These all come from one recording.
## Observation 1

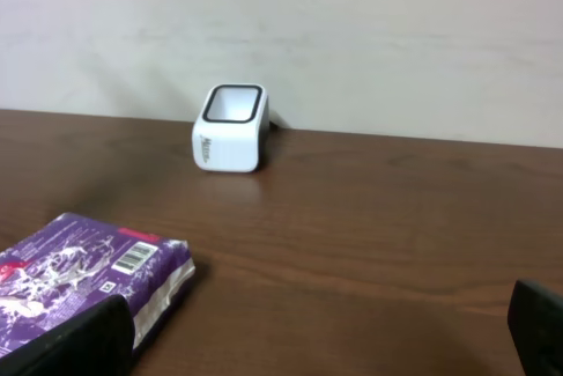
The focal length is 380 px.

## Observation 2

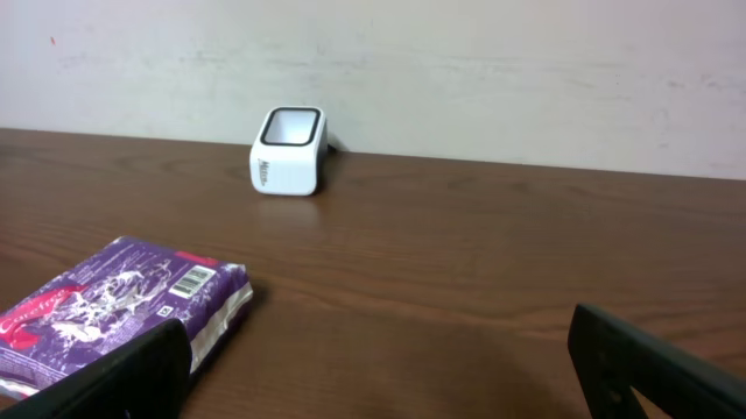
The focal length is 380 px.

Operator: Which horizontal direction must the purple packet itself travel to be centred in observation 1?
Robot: Right
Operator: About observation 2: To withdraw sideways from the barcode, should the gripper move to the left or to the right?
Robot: Right
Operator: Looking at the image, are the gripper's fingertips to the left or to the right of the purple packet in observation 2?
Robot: Right
